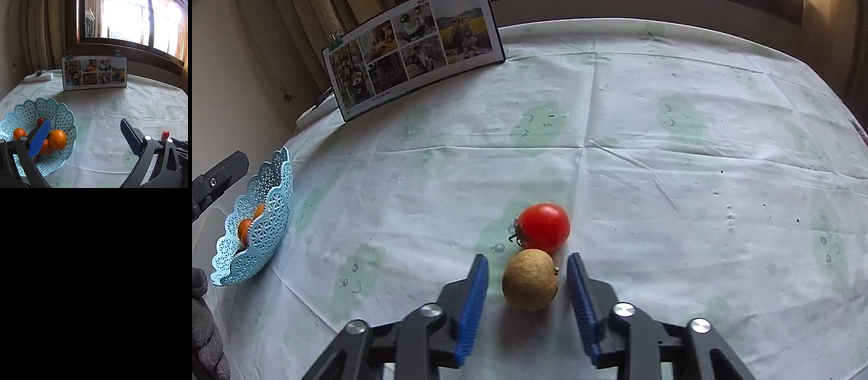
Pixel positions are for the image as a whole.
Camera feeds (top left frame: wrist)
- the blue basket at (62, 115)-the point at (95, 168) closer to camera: The point at (95, 168).
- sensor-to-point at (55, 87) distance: 38.3 cm.
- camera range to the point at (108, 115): 26.7 cm.
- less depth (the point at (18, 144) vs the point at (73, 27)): The point at (18, 144).
